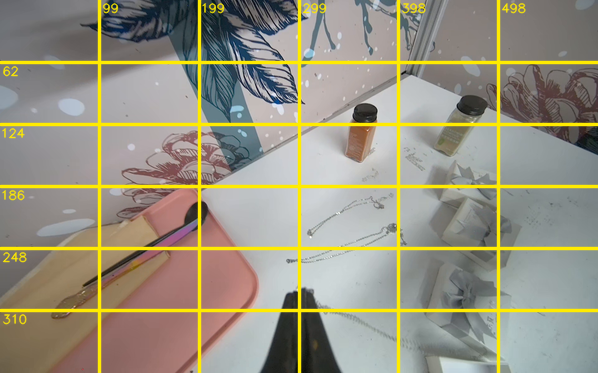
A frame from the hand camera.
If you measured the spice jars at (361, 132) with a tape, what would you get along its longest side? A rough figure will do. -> Probably 11 centimetres.
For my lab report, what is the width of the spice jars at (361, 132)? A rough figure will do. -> 5 centimetres
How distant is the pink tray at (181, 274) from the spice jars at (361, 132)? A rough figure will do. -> About 38 centimetres.
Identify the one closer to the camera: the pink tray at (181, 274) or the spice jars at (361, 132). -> It looks like the pink tray is nearer.
